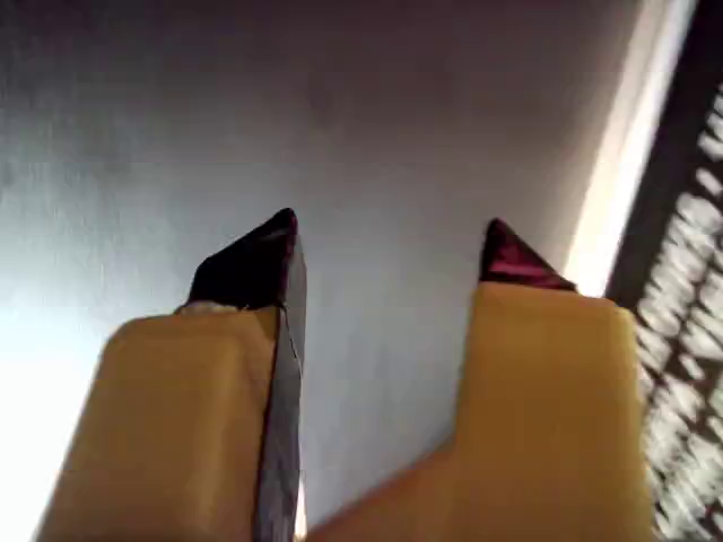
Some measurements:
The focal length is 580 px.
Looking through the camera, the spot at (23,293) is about 7.9 inches away.
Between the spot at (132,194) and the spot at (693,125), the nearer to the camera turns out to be the spot at (132,194).
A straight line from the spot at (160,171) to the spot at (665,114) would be 17.3 inches long.
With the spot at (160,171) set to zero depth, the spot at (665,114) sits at 10.7 inches.
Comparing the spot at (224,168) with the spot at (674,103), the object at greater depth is the spot at (674,103).
